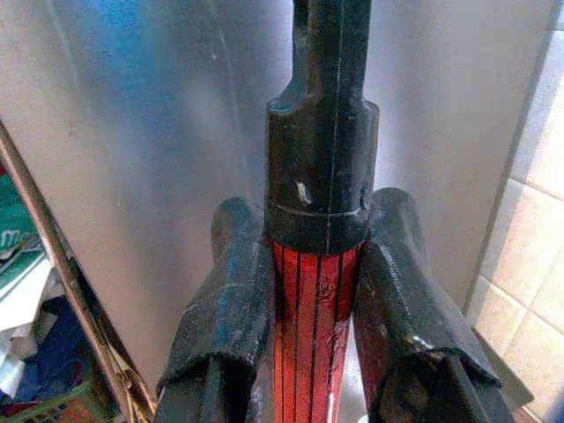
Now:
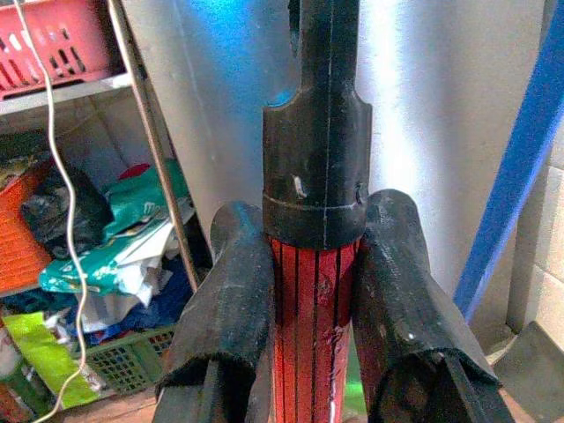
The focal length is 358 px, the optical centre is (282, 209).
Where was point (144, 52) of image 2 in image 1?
out of view
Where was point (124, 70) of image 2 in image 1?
out of view
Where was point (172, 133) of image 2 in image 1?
[36, 168]
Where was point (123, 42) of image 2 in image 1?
out of view
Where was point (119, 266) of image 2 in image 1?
out of view
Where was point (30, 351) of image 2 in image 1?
out of view
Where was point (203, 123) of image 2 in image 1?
[99, 150]
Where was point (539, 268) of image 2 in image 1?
[485, 279]
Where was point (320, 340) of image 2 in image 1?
moved
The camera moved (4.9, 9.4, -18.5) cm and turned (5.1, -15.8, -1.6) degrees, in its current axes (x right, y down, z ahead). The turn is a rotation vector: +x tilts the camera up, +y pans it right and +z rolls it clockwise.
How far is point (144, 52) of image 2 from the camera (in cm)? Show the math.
Match in image 1: out of view, so can't triangulate
Depth by eye ≈ 43.7 cm
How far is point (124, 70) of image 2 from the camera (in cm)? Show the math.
Match in image 1: out of view, so can't triangulate
Depth by eye ≈ 67.8 cm
